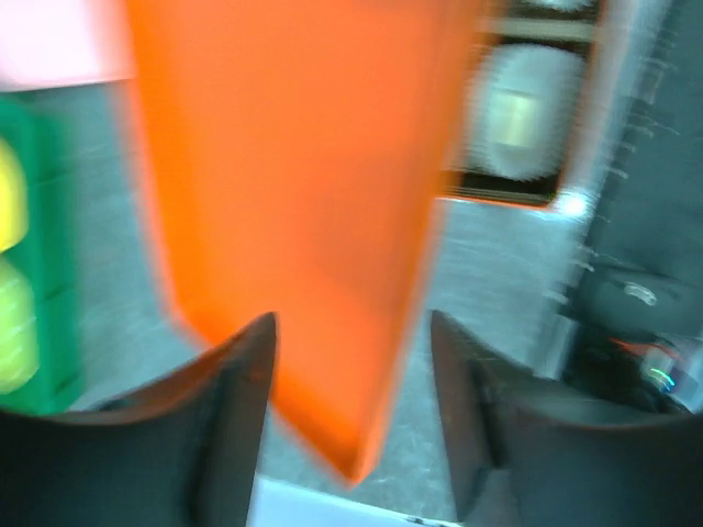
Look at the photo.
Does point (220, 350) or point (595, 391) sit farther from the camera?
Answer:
Point (595, 391).
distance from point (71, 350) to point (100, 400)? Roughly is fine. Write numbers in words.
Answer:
Ten centimetres.
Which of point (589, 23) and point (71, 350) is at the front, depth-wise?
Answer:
Point (589, 23).
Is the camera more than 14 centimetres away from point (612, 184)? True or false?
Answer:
True.
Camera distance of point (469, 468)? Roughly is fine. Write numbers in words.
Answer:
Ten centimetres.
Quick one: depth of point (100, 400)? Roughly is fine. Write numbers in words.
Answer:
Fifty-five centimetres.
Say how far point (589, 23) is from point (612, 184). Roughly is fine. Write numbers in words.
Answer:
Twelve centimetres.
